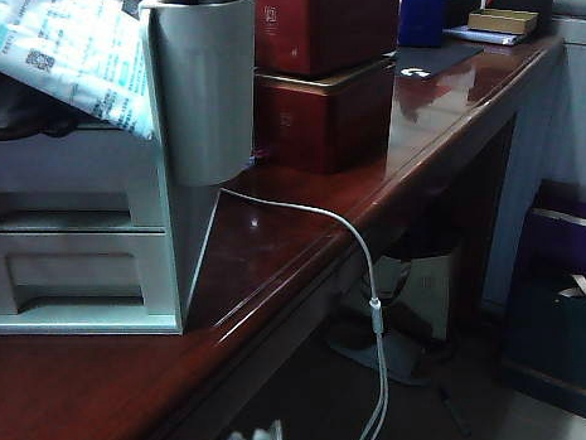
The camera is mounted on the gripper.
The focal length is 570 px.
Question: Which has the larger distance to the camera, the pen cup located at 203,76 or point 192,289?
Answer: point 192,289

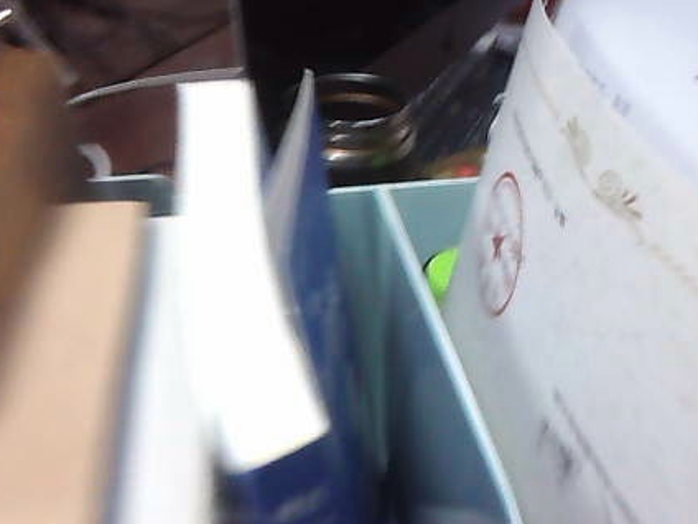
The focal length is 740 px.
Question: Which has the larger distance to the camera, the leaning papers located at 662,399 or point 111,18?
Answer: point 111,18

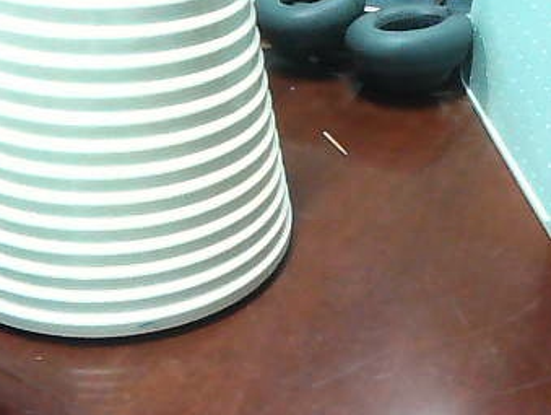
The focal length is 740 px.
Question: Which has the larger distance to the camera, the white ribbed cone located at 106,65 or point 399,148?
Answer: point 399,148

